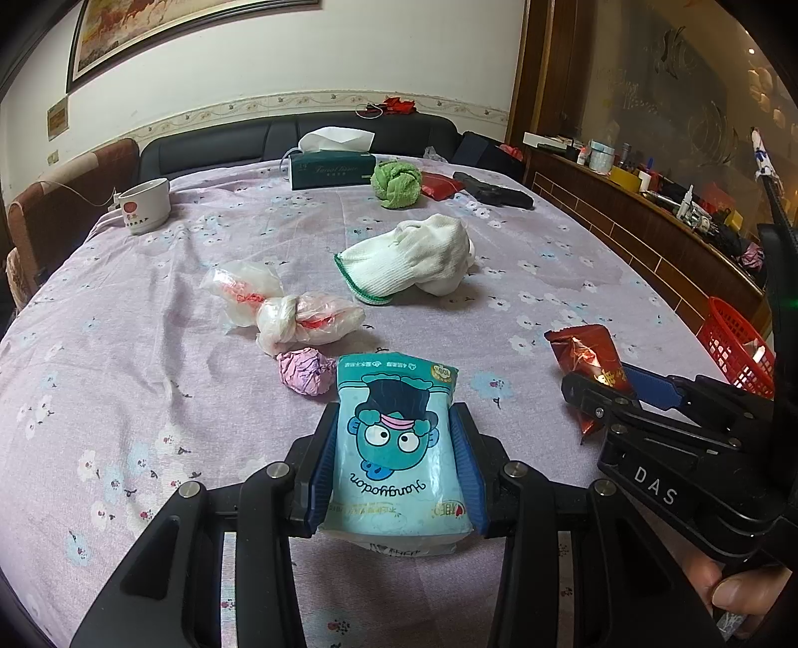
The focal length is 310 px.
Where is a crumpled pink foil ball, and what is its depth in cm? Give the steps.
Position in the image: (304, 372)
Edges: (304, 348), (313, 396)
Size in the image = √((313 - 304)² + (396 - 348)²) = 49 px
Physical size ≈ 2.5 cm
Depth = focal length × physical size / size in the image = 310 × 2.5 / 49 = 15.8 cm
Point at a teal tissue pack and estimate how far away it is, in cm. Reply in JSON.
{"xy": [399, 444], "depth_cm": 10.0}
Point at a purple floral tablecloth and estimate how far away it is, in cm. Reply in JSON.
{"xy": [150, 349], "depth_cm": 17.0}
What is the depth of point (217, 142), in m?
1.146
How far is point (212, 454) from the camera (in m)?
0.127
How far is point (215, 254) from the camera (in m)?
0.276
